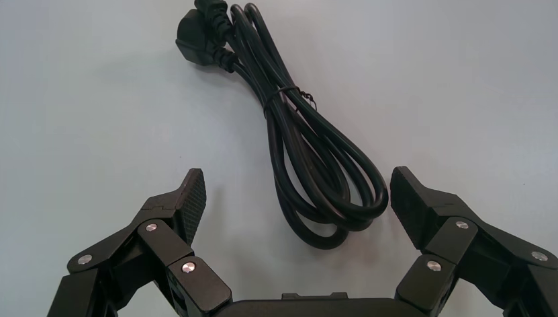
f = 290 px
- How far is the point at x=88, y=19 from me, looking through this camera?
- 29.8 centimeters or so.
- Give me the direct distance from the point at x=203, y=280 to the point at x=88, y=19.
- That's roughly 32.9 centimeters.
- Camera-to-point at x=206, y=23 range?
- Roughly 20.8 centimeters.
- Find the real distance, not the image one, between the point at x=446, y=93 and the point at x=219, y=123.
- Best guess: 15.2 centimeters.
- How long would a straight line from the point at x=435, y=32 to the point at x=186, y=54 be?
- Close to 18.3 centimeters.
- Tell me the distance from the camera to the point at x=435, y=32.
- Somewhere near 20.7 centimeters.
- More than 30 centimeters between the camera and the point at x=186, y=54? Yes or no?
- no
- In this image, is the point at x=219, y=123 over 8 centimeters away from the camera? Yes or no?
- yes
